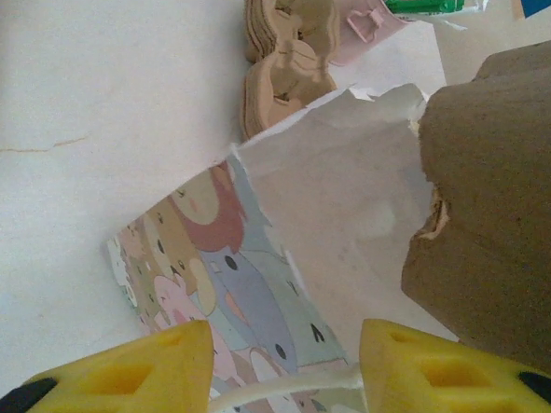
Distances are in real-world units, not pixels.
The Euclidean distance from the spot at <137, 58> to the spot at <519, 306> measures 37.8 cm.
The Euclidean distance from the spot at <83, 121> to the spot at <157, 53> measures 10.6 cm.
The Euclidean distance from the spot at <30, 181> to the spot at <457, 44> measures 78.1 cm.
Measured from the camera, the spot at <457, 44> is 73.2 cm away.
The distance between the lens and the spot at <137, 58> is 35.7 cm.
